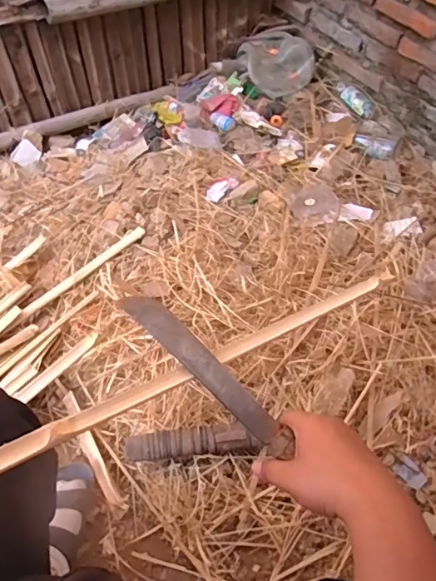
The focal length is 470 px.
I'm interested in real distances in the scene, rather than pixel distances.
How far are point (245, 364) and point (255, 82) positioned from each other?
98.7cm

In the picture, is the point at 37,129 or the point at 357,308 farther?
the point at 37,129

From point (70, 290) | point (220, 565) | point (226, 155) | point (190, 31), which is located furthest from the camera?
point (190, 31)

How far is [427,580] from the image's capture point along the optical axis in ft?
1.03

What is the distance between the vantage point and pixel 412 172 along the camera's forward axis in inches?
48.99

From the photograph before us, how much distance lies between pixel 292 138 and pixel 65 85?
655mm

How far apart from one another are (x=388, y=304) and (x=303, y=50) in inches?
36.61

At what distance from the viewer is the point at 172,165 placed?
4.178 ft

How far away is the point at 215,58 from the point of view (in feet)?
5.03

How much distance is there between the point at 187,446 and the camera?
2.597ft

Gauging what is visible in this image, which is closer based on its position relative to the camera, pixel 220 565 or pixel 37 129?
pixel 220 565

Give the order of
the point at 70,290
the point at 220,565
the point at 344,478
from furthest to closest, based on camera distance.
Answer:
the point at 70,290
the point at 220,565
the point at 344,478

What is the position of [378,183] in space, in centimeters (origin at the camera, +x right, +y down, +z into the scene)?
(42.1, -28.1, 122.4)

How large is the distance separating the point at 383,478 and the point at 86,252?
869 mm

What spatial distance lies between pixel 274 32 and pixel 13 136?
89.5 centimetres

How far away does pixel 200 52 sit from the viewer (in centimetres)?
149.3

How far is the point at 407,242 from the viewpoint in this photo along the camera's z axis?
3.490 ft

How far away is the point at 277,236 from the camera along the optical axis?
1095 mm

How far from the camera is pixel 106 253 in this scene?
1076mm

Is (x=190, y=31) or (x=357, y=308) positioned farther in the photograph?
(x=190, y=31)

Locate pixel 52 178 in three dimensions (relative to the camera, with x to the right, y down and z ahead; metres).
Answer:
(-0.443, -0.298, 1.242)

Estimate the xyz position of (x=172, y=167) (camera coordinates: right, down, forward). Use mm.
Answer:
(-124, -335, 1270)

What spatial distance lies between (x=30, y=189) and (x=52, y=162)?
10.7 centimetres
